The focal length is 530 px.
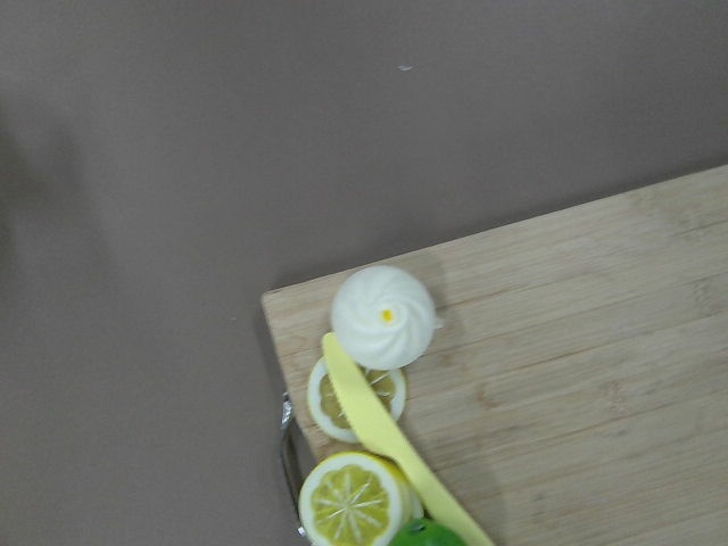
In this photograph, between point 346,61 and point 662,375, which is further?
point 346,61

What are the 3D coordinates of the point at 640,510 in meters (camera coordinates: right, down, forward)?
(0.165, 0.140, 0.314)

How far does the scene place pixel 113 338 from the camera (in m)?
0.34

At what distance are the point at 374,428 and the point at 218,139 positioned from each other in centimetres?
20.9

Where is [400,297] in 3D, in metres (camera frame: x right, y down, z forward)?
(0.020, 0.012, 0.287)

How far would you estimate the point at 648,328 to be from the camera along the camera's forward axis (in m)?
0.32

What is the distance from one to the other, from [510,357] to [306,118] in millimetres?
200

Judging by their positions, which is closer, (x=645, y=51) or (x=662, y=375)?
(x=662, y=375)

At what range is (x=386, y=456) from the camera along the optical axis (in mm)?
308

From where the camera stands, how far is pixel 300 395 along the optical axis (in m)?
0.32

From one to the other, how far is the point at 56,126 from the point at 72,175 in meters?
0.04

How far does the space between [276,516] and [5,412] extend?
0.18 meters

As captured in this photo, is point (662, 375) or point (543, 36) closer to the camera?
point (662, 375)

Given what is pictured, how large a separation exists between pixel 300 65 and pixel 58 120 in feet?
0.54

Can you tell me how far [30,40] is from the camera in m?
0.35

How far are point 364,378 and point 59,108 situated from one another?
26.9 centimetres

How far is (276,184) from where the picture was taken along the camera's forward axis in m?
0.34

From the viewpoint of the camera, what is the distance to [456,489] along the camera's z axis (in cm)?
31.6

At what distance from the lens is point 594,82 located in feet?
1.14

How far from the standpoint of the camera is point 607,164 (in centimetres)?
34.3

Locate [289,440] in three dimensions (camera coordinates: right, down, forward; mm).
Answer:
(-47, 102, 329)
